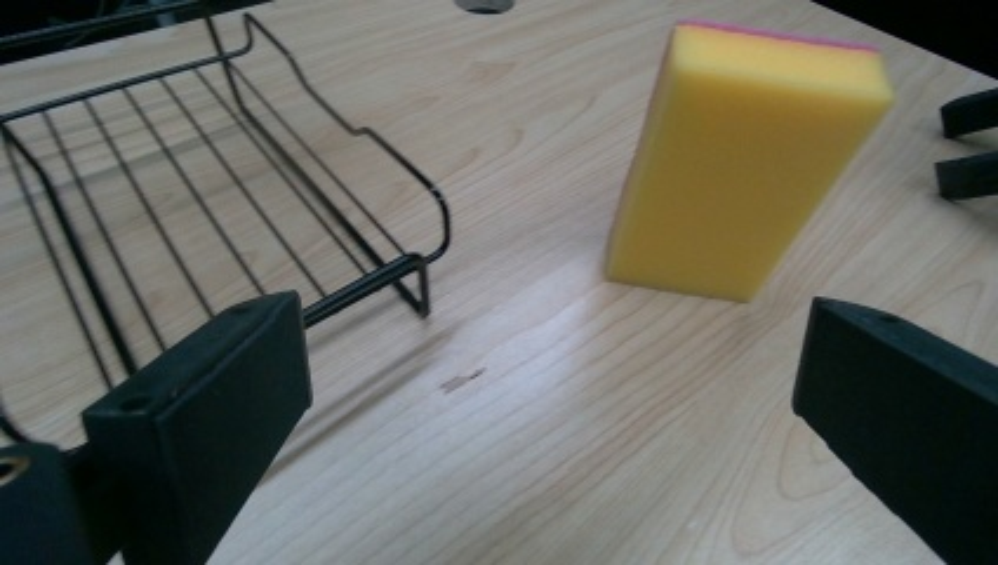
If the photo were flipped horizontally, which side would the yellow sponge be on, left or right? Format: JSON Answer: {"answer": "left"}
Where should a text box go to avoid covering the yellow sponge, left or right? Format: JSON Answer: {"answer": "left"}
